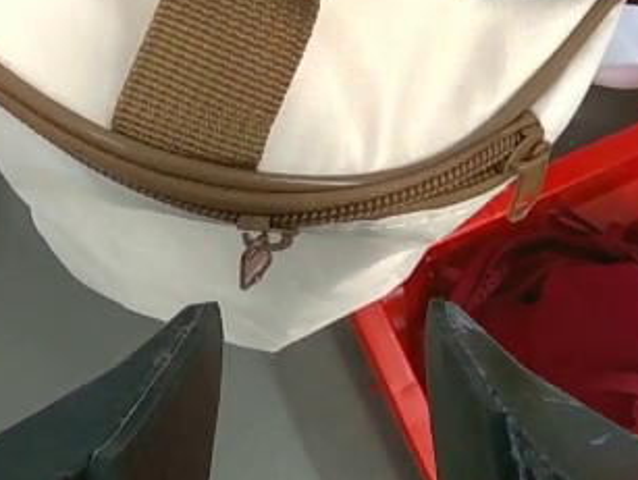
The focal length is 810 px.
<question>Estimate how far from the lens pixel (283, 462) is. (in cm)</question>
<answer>39.2cm</answer>
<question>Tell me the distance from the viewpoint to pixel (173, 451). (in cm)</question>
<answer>10.8cm</answer>
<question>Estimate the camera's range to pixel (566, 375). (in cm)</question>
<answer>34.3cm</answer>
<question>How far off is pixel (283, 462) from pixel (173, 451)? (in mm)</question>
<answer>294mm</answer>
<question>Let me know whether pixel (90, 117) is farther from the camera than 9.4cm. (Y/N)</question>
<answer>Y</answer>
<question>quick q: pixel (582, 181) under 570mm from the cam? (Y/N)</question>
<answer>Y</answer>
